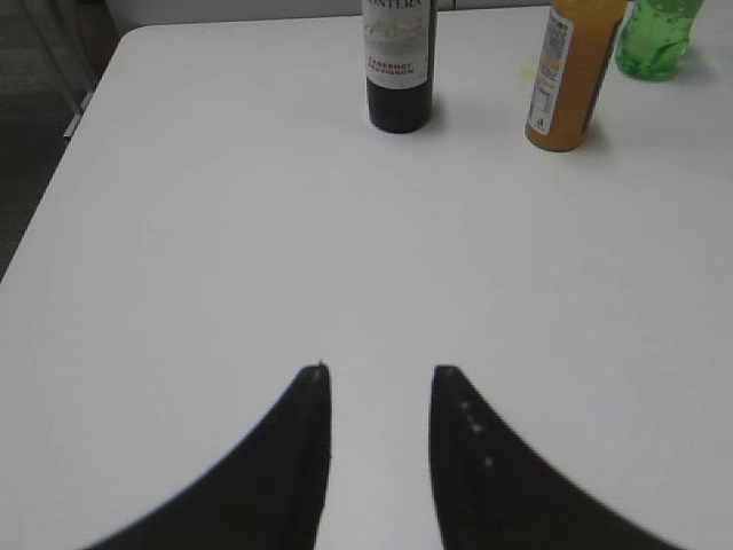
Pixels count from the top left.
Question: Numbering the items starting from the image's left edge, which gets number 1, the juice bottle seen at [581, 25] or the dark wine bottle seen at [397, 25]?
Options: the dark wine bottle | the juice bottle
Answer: the dark wine bottle

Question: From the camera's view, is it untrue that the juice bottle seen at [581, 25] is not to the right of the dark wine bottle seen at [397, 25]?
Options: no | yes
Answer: yes

